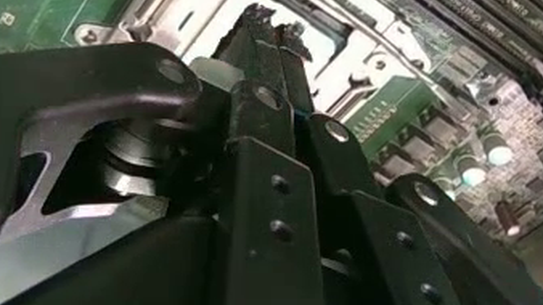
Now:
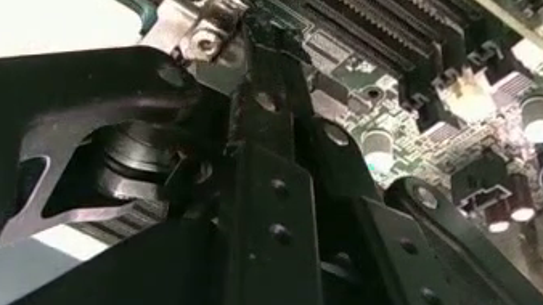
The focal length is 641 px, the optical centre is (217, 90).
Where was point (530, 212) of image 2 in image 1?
out of view
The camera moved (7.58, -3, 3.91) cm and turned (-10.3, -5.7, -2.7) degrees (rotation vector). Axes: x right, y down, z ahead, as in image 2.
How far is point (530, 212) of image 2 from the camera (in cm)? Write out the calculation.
Same point in image 1: out of view, so can't triangulate
Depth by eye ≈ 16.9 cm
